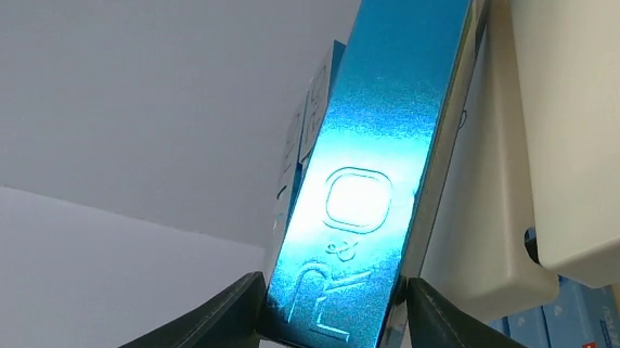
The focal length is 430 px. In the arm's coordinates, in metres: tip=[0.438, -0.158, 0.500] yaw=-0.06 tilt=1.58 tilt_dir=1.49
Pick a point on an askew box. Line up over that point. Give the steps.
Askew box: pixel (583, 324)
Spot straight below the gripper: (331, 283)
Error right in the image ≈ -0.048 m, after correcting for the viewing angle (in raw pixels, the point is right of the landing spot)
Error up in the image ≈ 0.058 m, after correcting for the viewing angle (in raw pixels, the point is below the landing spot)
Image right, in the arm's axes = (cos(yaw), sin(yaw)) = (cos(-0.06), sin(-0.06)) = (0.998, -0.060)
Image up, in the arm's axes = (-sin(yaw), cos(yaw)) = (0.060, 0.998)
Move = error right × image right + error up × image up = -0.048 × (0.998, -0.060) + 0.058 × (0.060, 0.998) = (-0.044, 0.061) m
New position = tip + move = (0.438, -0.158) + (-0.044, 0.061) = (0.394, -0.097) m
Length of the move = √((-0.044)² + 0.061²) = 0.075 m
Lined up already (within 0.02 m)? 0.075 ≥ 0.02, so no
